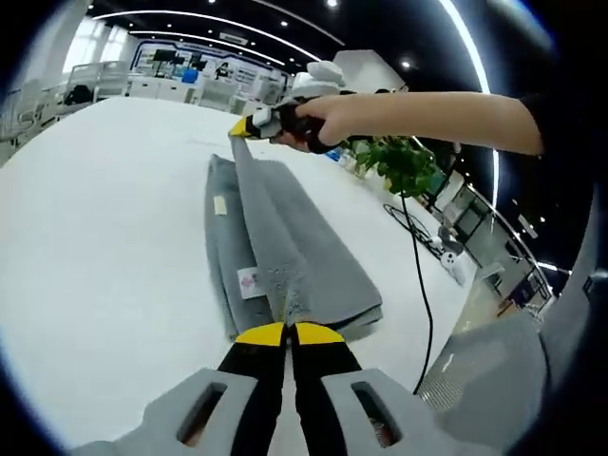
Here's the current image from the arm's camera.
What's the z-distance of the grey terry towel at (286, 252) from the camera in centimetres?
15.5 cm.
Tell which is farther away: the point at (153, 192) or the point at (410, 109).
The point at (153, 192).
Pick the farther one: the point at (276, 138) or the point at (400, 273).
The point at (400, 273).
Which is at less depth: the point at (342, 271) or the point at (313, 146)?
The point at (342, 271).
